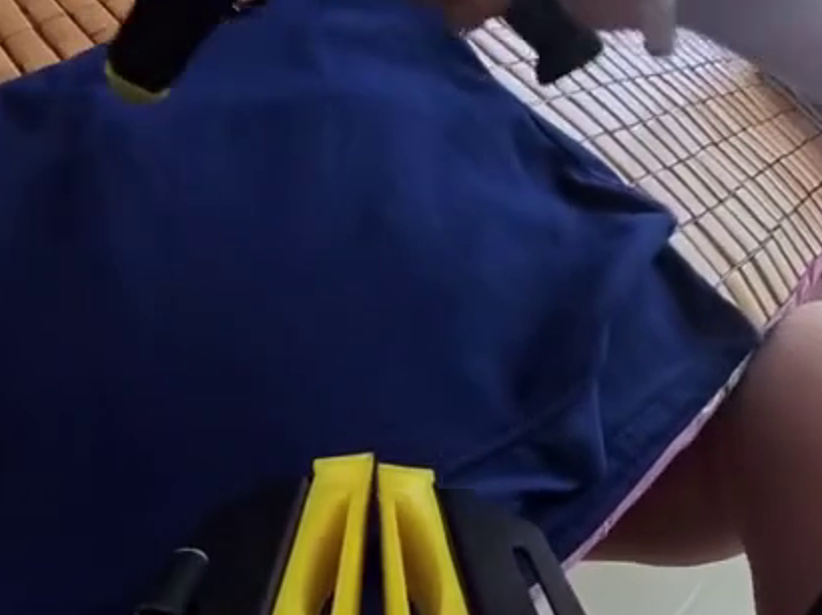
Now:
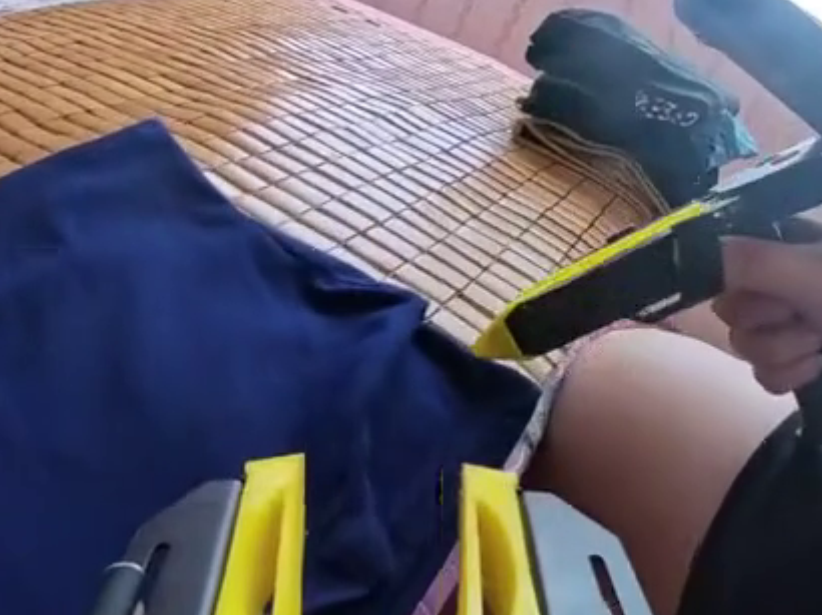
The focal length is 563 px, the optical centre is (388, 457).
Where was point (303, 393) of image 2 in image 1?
[547, 282]
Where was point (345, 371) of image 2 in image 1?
[594, 268]
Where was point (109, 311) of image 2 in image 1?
[363, 153]
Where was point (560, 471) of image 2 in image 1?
[746, 421]
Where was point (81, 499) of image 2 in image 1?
[325, 334]
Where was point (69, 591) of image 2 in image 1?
[303, 422]
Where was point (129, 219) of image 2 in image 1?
[384, 64]
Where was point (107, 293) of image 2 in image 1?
[361, 134]
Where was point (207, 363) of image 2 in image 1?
[459, 227]
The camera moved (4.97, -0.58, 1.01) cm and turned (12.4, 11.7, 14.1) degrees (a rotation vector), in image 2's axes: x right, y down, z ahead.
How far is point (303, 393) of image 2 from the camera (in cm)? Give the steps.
In image 1: (547, 282)
Lens distortion: too large to triangulate
Estimated depth ≈ 28.4 cm
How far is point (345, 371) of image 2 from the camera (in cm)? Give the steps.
In image 1: (594, 268)
Lens distortion: too large to triangulate
Estimated depth ≈ 29.9 cm
